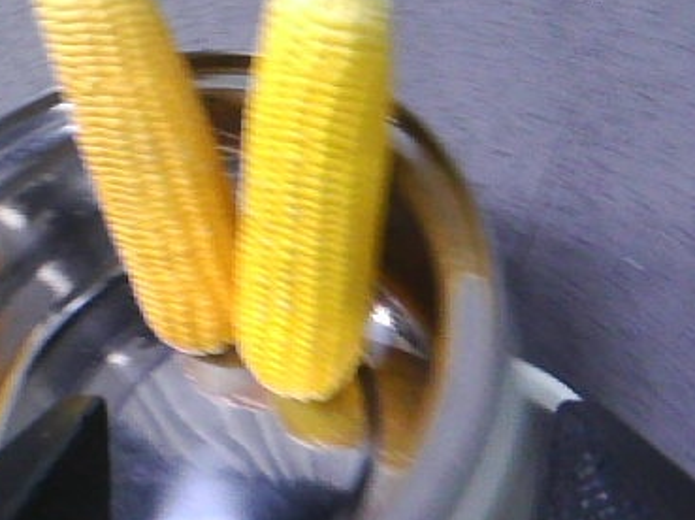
(1) how far ahead of the gripper tips is the yellow corn cob at (147, 140) along its axis
In cm, please.
Solution: 20.4 cm
(2) What's the lateral misalignment of the yellow corn cob at (147, 140) relative to the jaws (cm)?
Solution: left 6.2 cm
